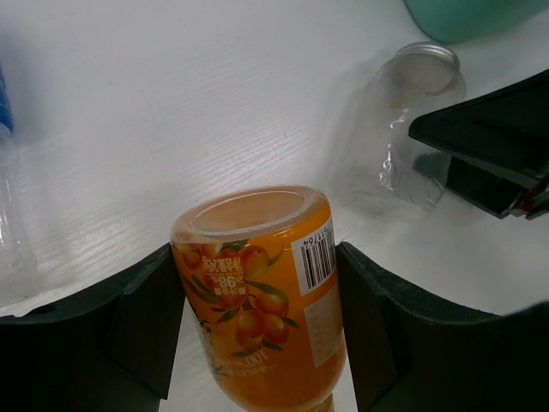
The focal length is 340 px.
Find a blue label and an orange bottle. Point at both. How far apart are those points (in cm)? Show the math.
Blue label: pixel (6, 120), depth ≈ 19.5 cm
Orange bottle: pixel (254, 252), depth ≈ 10.4 cm
Offset in the image plane ≈ 16.5 cm
Depth offset = 19.5 − 10.4 = 9.1 cm
Total distance = √(offset in the image plane² + depth offset²) = √(16.5² + 9.1²) = 18.8 cm
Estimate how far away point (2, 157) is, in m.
0.203
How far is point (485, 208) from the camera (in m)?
0.278
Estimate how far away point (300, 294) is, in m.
0.111
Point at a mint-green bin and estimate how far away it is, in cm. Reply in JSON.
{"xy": [447, 21], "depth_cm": 29.4}
